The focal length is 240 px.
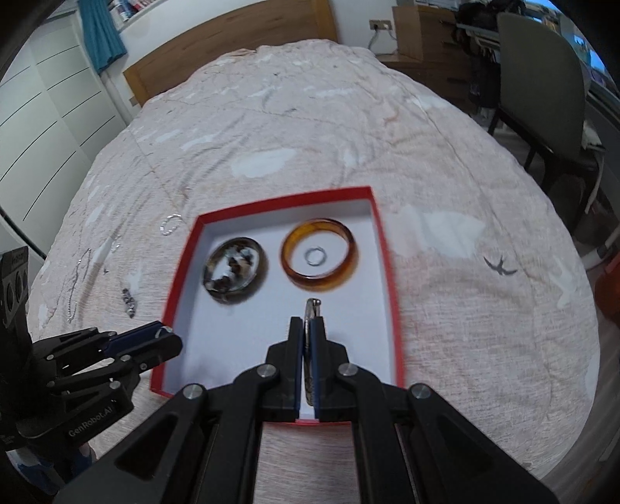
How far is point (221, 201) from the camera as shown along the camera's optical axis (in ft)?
1.036

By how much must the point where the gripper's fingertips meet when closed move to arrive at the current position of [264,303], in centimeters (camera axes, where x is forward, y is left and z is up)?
(9.4, 4.2, -0.4)

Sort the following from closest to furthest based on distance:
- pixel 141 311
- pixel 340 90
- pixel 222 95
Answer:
pixel 141 311
pixel 340 90
pixel 222 95

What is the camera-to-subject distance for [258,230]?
10.63 inches

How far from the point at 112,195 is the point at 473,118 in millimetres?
2015

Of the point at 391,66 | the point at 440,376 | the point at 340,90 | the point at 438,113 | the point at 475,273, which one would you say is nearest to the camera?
the point at 440,376

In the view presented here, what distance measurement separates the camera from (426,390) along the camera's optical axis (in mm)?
64

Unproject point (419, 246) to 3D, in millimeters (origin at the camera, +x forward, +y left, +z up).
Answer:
(200, -102, 14)

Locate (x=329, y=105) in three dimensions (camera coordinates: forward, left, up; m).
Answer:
(0.437, -0.051, 0.341)

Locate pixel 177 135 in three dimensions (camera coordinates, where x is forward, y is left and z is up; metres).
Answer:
(0.580, 0.398, 0.388)

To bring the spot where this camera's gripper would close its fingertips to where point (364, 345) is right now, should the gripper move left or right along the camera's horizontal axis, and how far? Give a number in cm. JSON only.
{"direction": "right", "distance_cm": 4.6}

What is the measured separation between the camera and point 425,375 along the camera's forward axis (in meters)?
0.148

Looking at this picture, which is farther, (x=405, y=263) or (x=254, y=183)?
(x=254, y=183)

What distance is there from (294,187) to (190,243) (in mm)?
146

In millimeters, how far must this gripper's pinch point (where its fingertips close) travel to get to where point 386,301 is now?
84

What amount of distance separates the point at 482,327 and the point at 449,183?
0.548 feet

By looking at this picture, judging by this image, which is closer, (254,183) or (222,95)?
(254,183)

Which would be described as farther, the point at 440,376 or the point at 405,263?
the point at 405,263

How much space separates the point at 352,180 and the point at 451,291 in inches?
7.01

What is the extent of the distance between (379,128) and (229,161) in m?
0.262

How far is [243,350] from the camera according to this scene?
0.203 meters

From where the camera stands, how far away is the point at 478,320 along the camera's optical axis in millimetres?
153

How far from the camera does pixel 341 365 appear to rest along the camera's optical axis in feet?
0.264

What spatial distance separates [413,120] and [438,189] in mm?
169

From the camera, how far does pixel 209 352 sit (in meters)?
0.208

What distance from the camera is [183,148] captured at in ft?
1.603

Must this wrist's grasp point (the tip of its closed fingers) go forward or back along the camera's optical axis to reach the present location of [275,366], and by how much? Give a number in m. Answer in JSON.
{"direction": "back", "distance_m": 0.044}
